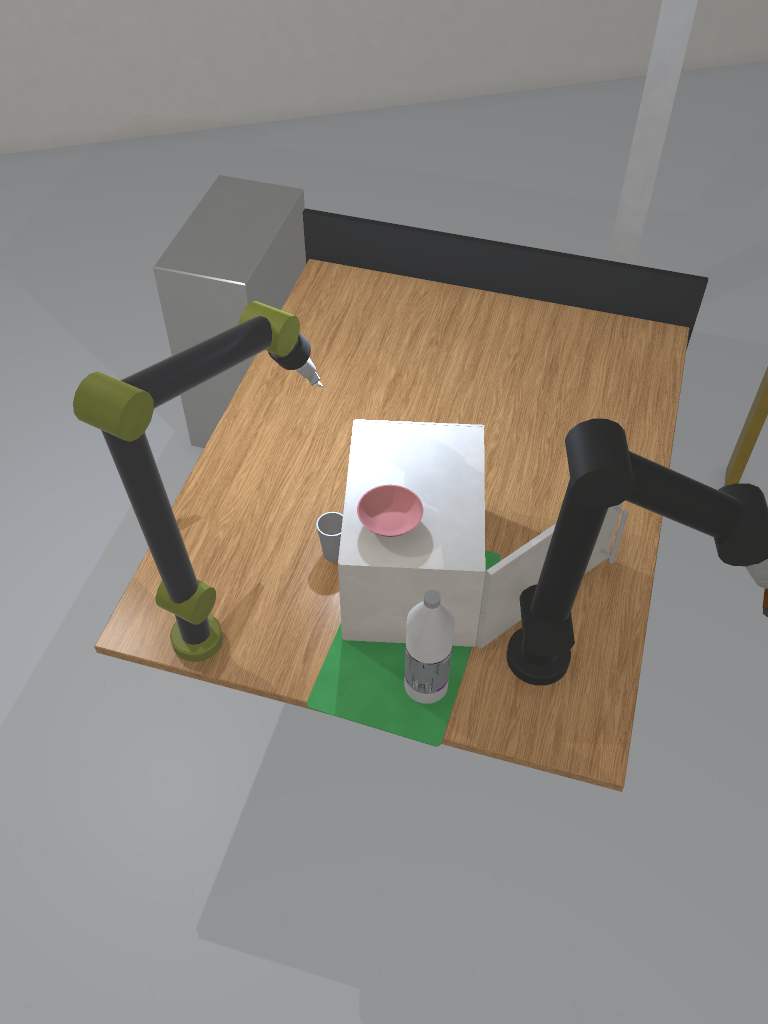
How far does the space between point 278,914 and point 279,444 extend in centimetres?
111.9

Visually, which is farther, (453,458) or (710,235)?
(710,235)

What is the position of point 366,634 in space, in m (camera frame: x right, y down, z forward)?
(-0.036, 0.253, 2.044)

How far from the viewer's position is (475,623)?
198.9cm

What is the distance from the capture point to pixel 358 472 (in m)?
2.009

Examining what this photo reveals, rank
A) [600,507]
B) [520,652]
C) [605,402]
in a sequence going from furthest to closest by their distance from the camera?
[605,402]
[520,652]
[600,507]

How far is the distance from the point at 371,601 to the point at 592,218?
2.737 meters

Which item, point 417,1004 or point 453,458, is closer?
point 453,458

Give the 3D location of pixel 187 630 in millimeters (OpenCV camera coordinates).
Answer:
(-394, 237, 1980)

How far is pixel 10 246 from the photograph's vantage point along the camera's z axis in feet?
13.096

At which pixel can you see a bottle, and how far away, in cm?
(428, 649), 181.4 cm

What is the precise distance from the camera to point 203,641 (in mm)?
2024

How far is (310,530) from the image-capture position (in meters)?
2.254

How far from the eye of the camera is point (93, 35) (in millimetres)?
4136

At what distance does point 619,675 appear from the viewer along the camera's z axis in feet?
6.616

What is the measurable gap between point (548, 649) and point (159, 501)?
31.19 inches

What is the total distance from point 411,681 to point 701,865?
3.324 feet

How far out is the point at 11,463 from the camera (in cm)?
324.1
